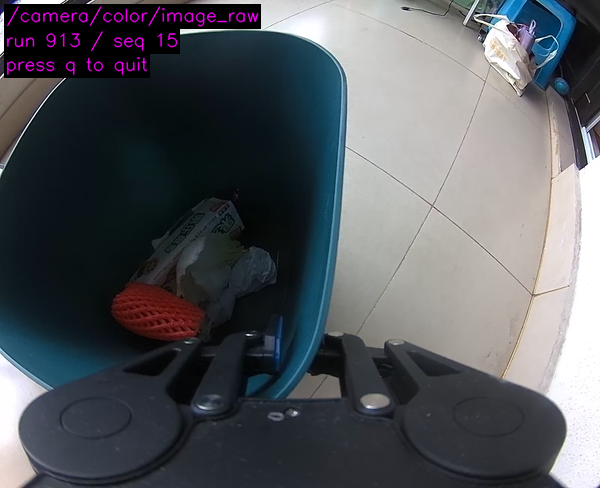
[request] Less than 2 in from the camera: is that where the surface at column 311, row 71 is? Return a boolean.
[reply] False
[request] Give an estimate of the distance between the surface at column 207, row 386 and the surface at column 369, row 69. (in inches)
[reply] Around 26.4 in, point to point.
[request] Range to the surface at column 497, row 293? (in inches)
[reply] I'd say 15.3 in.
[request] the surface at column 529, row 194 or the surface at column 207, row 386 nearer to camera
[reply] Pretty sure it's the surface at column 207, row 386.
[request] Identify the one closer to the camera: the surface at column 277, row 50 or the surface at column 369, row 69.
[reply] The surface at column 277, row 50, I think.
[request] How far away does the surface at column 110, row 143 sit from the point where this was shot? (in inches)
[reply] Depth: 6.6 in.
